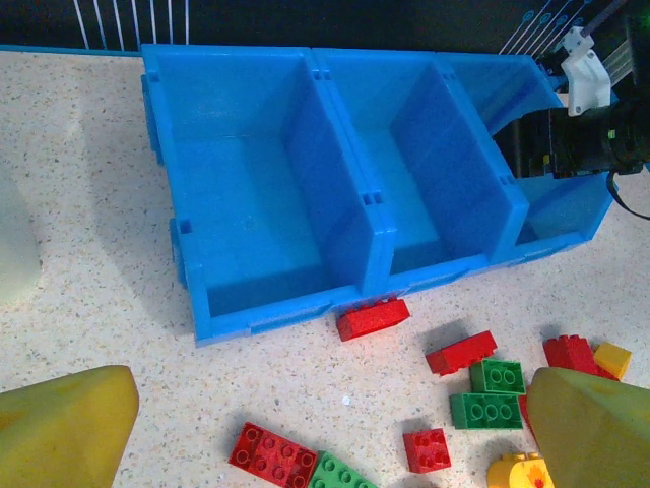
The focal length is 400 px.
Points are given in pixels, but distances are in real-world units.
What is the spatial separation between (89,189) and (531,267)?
0.505 meters

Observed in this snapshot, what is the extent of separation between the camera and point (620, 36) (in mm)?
700

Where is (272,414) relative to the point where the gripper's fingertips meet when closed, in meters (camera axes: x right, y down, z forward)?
(-0.046, 0.111, 0.242)

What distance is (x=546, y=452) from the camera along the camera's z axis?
87 mm

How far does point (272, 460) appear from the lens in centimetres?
30.5

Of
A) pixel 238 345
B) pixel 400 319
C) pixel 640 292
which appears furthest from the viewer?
pixel 640 292

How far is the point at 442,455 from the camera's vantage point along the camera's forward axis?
1.121ft

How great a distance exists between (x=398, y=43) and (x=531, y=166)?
0.304 m

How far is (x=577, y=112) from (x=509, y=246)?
0.466 ft

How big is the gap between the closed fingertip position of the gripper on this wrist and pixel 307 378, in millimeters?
278

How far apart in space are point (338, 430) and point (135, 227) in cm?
26.2

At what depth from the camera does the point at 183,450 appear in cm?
30.5

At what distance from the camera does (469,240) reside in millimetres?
422

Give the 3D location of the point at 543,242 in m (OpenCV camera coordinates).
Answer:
(0.246, -0.001, 0.441)

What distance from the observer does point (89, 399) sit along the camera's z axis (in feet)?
0.253

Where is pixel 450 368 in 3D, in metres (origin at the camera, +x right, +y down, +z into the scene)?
(0.119, 0.118, 0.373)

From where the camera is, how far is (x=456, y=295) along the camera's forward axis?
1.456 feet

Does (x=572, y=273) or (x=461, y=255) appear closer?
(x=461, y=255)

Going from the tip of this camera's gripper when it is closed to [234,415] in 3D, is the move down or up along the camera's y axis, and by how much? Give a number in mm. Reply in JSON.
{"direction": "down", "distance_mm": 108}

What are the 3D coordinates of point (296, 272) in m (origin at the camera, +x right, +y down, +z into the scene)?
(-0.029, 0.029, 0.394)

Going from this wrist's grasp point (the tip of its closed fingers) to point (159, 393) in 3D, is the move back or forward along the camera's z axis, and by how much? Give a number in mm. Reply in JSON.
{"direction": "forward", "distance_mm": 224}

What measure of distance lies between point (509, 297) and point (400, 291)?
0.177 meters

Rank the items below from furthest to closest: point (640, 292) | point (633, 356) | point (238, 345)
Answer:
point (640, 292)
point (633, 356)
point (238, 345)

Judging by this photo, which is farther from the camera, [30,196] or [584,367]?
[584,367]

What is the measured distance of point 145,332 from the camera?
333mm

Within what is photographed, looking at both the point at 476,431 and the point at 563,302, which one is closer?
the point at 476,431

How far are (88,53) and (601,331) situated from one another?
2.265 feet
